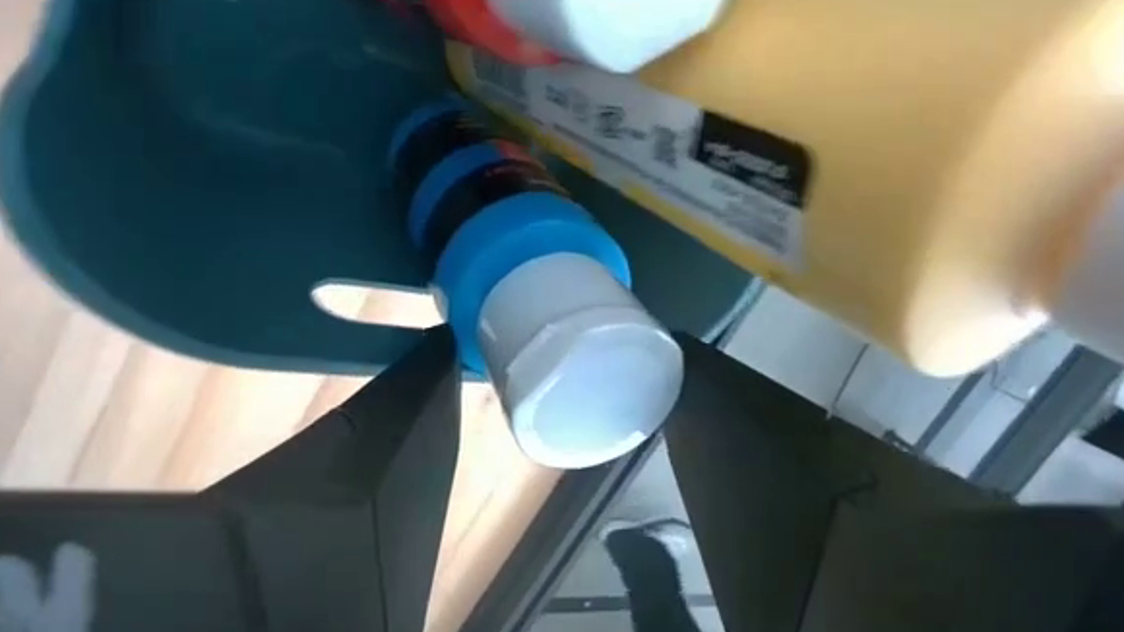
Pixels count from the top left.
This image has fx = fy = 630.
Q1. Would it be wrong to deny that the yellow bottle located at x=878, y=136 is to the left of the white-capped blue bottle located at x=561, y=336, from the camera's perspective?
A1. no

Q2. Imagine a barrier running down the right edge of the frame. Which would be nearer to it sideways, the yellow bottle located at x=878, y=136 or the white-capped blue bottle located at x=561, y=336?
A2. the yellow bottle

